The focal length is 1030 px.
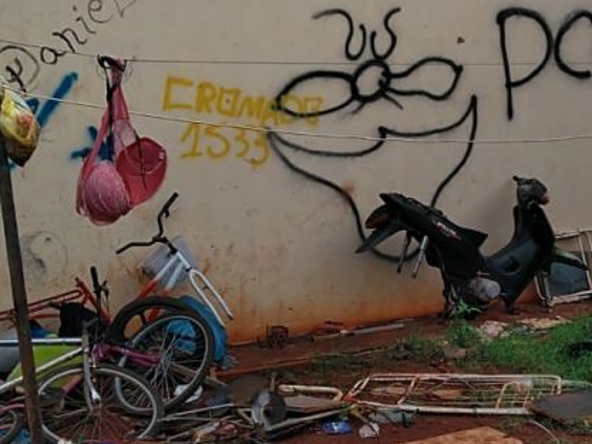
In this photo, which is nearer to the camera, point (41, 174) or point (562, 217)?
point (41, 174)

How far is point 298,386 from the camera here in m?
6.50

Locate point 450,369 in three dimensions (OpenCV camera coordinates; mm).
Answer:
(1030, 982, 6776)

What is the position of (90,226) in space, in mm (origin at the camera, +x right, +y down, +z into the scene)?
(-1416, 37, 7329)

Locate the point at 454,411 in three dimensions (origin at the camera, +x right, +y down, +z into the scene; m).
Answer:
(0.92, 1.10, 5.87)

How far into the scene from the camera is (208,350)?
6275mm

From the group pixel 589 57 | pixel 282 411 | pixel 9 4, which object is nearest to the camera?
pixel 282 411

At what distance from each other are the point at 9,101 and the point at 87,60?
2419 millimetres

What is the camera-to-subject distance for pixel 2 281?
23.6 ft

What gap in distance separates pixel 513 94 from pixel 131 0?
126 inches

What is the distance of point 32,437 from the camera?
16.3 ft

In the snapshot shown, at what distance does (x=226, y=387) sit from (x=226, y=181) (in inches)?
67.3

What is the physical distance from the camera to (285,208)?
25.7ft

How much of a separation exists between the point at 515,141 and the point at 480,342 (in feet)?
6.76

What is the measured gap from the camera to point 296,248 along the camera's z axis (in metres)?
7.91

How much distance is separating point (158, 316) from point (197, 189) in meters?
1.38

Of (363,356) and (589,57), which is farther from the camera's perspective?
(589,57)

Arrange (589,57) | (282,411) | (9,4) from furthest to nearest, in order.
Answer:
(589,57)
(9,4)
(282,411)

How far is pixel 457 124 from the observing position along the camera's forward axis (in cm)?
830

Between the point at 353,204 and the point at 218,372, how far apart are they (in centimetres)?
186

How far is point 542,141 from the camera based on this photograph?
28.2 ft

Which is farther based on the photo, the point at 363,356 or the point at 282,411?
the point at 363,356

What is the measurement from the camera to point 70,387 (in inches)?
231
